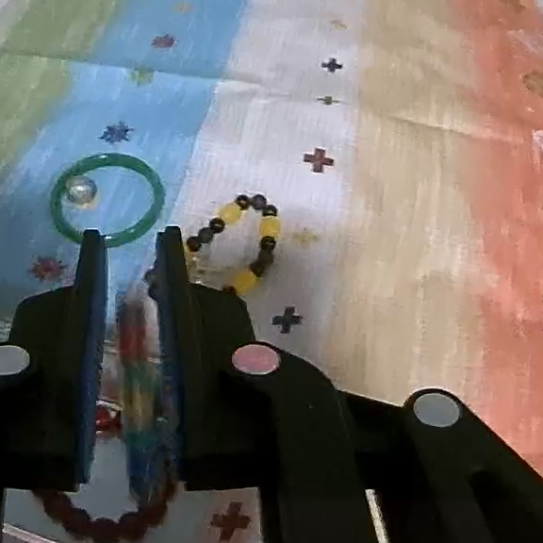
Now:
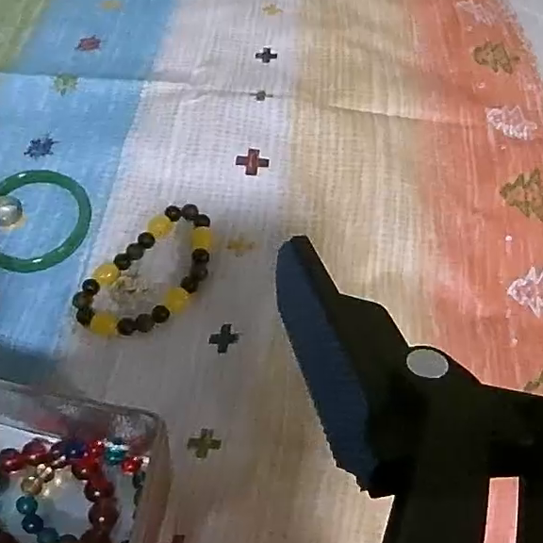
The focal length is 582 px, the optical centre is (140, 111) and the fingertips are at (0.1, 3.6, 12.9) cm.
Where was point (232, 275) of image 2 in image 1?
[296, 263]
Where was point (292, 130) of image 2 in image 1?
[355, 135]
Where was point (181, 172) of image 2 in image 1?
[250, 165]
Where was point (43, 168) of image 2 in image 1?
[119, 152]
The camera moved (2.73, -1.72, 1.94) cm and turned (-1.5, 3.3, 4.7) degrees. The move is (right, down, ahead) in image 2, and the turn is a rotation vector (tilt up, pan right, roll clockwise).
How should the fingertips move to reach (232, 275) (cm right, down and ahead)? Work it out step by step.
Match in image 1: (296, 263)
Lens distortion: small
Without the rotation = (296, 263) rotated by (1.5, -3.3, -4.7) degrees = (271, 233)
Parallax in y = 233 − 275 = -42 px
Pixels from centre = 233 − 111 = 122 px
Depth = (focal length × move down − pixels from centre × move ahead) / parallax = (582 × (-1.72) − 122 × 1.94) / (-42) = (-1001.04 − 236.68) / (-42) = -1237.72 / (-42) = 29.5 cm
Right of the camera ≈ 4.8 cm
Down from the camera ≈ 8.6 cm
From the fingertips = (right, down, depth) − fingertips = (4.8, 8.6, 29.5) − (0.1, 3.6, 12.9) = (4.7, 5.0, 16.6) cm
Between the fingers? no
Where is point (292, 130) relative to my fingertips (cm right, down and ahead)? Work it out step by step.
Match in image 1: (355, 135)
Lens distortion: small
Without the rotation = (355, 135) rotated by (1.5, -3.3, -4.7) degrees = (318, 103)
Parallax in y = 103 − 130 = -27 px
Pixels from centre = 103 − 111 = -8 px
Depth = (focal length × move down − pixels from centre × move ahead) / parallax = (582 × (-1.72) − (-8) × 1.94) / (-27) = (-1001.04 − (-15.52)) / (-27) = -985.52 / (-27) = 36.5 cm
Right of the camera ≈ 9.8 cm
Down from the camera ≈ 1.2 cm
From the fingertips = (right, down, depth) − fingertips = (9.8, 1.2, 36.5) − (0.1, 3.6, 12.9) = (9.7, -2.4, 23.6) cm
Between the fingers? no
